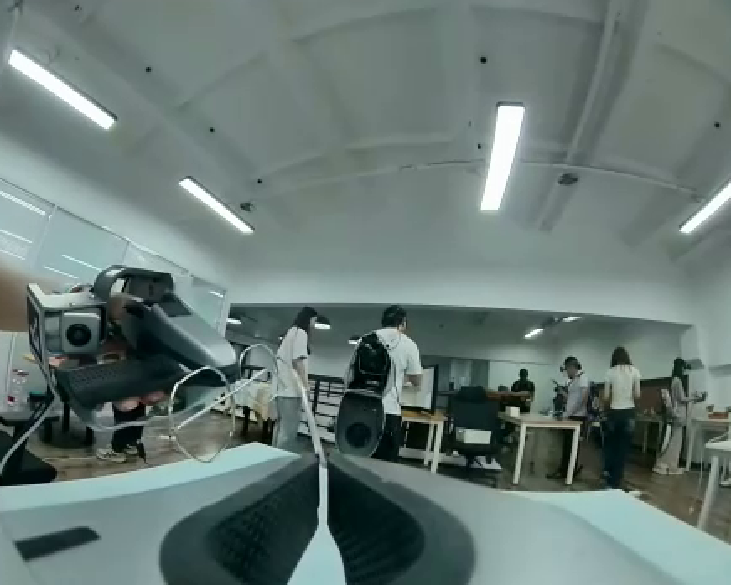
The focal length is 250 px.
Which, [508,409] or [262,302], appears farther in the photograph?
[262,302]

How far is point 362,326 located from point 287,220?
2995 millimetres

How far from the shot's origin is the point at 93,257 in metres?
2.41

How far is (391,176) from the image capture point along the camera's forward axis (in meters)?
3.60

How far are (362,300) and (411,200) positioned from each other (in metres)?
1.74

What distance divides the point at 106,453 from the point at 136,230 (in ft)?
11.14

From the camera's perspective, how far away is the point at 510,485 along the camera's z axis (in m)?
2.07

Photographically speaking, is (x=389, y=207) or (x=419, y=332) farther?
(x=419, y=332)

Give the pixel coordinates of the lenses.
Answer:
(203, 409)

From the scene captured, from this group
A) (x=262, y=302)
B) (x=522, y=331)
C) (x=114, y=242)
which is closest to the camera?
(x=114, y=242)

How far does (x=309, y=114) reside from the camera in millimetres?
2776

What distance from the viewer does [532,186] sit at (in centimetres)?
307.1

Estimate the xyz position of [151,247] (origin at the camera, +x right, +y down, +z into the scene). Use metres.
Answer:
(-3.476, -0.885, 3.340)

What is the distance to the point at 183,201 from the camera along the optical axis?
3805 mm

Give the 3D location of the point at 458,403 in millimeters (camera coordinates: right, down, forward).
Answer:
(1168, 1304, 2871)

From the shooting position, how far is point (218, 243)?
186.02 inches

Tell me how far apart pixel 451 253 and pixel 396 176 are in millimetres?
1380

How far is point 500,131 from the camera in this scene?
1700 mm
